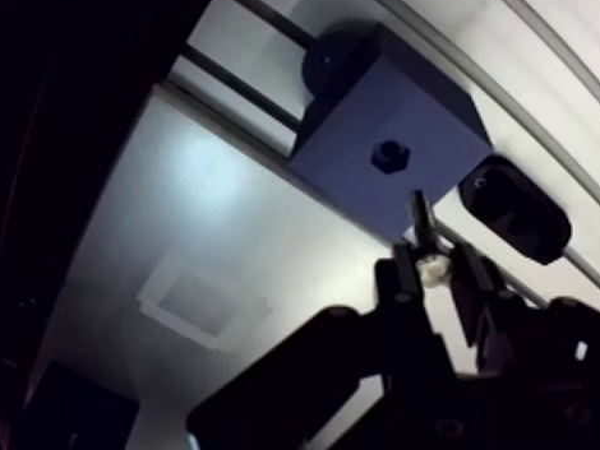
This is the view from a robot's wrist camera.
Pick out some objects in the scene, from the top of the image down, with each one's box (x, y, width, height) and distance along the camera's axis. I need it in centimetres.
blue-gray box: [290, 25, 201, 216]; 22.2 cm
black oval plastic part: [460, 156, 112, 108]; 31.5 cm

